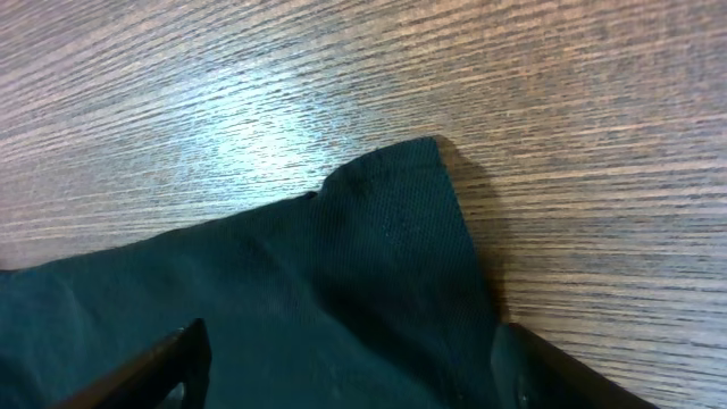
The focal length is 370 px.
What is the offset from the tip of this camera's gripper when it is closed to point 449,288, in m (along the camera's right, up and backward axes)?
(0.025, 0.012, -0.007)

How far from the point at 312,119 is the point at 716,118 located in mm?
94

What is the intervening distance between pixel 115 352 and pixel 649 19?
23.6 centimetres

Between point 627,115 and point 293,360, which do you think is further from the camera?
point 293,360

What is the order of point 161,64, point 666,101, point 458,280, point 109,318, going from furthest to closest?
point 109,318 → point 161,64 → point 458,280 → point 666,101

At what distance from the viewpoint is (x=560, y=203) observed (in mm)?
89

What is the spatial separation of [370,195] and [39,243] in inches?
7.41

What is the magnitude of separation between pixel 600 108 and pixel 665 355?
6.1cm

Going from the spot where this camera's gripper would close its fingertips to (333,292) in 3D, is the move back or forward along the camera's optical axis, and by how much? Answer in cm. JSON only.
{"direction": "forward", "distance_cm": 2.3}

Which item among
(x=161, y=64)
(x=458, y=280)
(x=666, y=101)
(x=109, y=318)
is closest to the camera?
(x=666, y=101)

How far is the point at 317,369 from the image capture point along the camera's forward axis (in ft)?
0.425

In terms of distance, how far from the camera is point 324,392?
13.2 cm

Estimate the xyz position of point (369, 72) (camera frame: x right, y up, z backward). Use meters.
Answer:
(0.003, 0.036, -0.100)

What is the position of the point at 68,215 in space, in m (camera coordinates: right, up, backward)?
(-0.137, -0.006, -0.172)

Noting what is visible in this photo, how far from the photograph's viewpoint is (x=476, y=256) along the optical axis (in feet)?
0.320

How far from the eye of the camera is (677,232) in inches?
3.17

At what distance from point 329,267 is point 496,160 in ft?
0.191

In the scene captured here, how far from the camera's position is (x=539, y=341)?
0.260 ft

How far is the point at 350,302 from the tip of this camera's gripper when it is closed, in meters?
0.022

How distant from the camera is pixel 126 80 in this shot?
137 mm

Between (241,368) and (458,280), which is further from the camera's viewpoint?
(241,368)

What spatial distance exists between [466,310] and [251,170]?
0.263ft

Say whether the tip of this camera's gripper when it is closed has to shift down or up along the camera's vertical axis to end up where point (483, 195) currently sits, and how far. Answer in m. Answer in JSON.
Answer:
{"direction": "up", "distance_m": 0.037}

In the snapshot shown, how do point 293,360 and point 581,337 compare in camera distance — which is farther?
point 293,360

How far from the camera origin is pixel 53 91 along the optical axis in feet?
0.508

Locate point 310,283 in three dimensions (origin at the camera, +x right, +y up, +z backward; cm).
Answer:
(-1.6, -2.6, -12.1)

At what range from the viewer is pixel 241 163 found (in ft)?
0.407
